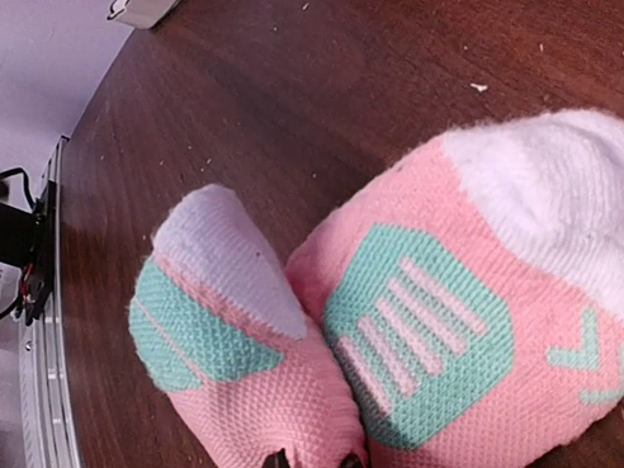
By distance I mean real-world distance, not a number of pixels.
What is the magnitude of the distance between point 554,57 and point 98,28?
0.588m

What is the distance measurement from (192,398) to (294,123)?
117 mm

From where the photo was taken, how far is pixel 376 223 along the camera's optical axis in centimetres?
9.2

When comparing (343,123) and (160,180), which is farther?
(160,180)

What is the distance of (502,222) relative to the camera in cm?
6.8

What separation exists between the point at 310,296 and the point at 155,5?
1.244ft

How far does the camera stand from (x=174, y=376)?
0.303ft

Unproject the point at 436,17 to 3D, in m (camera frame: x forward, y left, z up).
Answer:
(0.137, -0.045, 0.078)

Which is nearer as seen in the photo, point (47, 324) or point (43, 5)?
point (47, 324)

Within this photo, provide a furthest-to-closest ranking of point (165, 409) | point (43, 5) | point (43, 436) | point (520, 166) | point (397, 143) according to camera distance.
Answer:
point (43, 5) > point (43, 436) > point (165, 409) > point (397, 143) > point (520, 166)

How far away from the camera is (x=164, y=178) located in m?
0.241

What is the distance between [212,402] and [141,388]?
0.125 metres

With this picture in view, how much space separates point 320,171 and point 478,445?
0.105 m

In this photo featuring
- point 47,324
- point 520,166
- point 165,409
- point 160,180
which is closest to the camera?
point 520,166

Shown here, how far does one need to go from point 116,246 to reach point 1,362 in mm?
376

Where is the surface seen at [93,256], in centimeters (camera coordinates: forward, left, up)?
(29.1, 16.2, -1.6)

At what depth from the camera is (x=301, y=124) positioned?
0.168m

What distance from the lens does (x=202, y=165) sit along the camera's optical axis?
213 mm

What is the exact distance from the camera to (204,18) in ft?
0.964

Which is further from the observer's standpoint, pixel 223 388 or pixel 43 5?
pixel 43 5

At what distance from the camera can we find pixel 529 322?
6.9 cm

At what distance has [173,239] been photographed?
9.5 cm

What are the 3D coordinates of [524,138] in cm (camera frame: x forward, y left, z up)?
(6.7, -3.7, 1.7)
